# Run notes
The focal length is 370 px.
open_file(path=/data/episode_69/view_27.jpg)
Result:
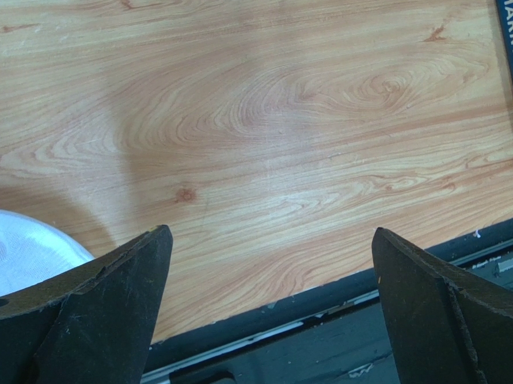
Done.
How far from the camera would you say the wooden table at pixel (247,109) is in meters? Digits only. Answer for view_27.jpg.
0.296
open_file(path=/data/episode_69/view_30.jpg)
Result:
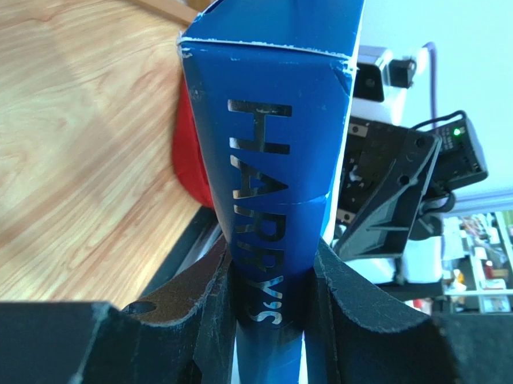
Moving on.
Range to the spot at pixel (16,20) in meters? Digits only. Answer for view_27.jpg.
0.245
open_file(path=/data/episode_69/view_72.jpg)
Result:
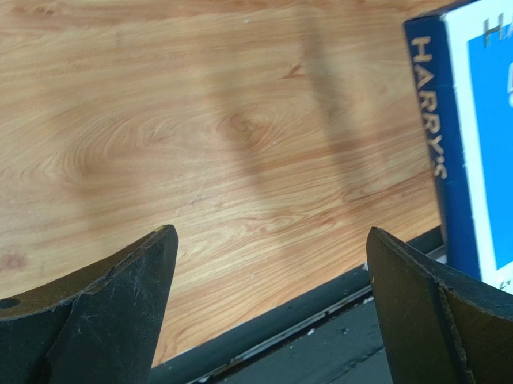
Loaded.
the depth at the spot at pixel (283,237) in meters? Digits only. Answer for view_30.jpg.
0.094
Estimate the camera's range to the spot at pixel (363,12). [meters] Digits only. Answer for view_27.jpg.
0.305
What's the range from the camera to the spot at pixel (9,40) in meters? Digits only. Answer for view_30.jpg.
0.300
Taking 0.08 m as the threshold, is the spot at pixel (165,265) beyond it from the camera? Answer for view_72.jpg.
Yes
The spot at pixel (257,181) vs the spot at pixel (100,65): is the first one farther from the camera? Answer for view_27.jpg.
Yes
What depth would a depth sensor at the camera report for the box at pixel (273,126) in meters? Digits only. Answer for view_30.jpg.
0.074
